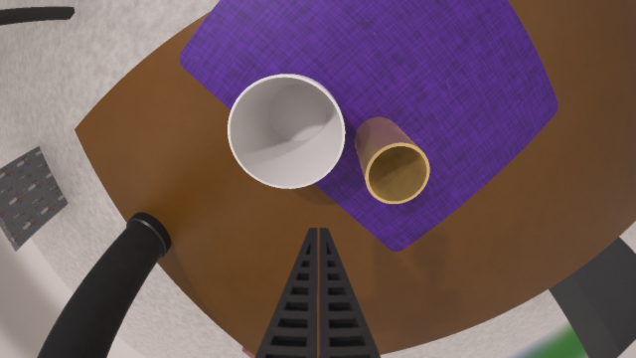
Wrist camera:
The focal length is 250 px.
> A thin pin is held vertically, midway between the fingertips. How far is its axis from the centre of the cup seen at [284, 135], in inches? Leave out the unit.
1.7
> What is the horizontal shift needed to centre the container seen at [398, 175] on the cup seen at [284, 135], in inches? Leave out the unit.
3.9
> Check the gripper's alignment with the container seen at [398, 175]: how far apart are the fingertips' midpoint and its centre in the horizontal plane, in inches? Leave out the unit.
2.5
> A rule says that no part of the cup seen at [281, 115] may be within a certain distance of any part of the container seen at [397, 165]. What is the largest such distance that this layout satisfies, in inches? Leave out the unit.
0.9
